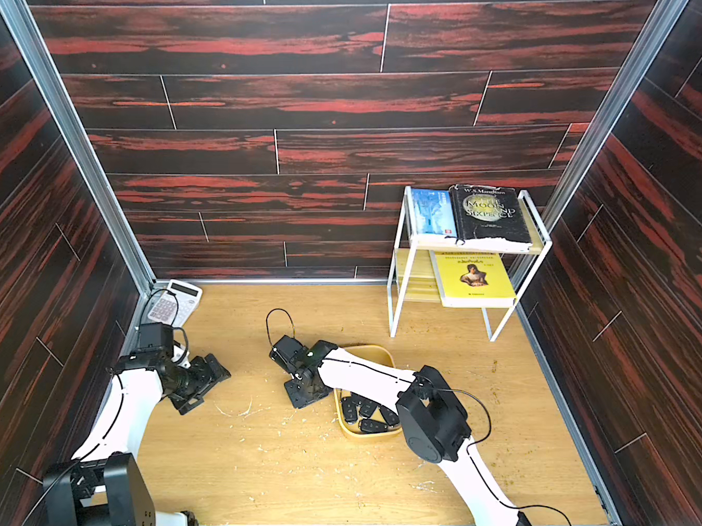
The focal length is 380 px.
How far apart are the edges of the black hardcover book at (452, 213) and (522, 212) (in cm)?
16.0
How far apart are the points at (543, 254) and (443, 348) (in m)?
0.356
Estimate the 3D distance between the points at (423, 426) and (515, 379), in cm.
59.2
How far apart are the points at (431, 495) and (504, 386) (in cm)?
36.5
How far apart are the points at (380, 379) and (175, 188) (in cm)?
74.3
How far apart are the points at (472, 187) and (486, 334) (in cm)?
41.7
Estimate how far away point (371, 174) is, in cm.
95.9
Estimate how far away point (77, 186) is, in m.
0.920
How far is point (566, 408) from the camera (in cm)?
100.7
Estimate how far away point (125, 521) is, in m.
0.425
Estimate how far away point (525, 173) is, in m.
0.964
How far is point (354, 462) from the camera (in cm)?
87.5
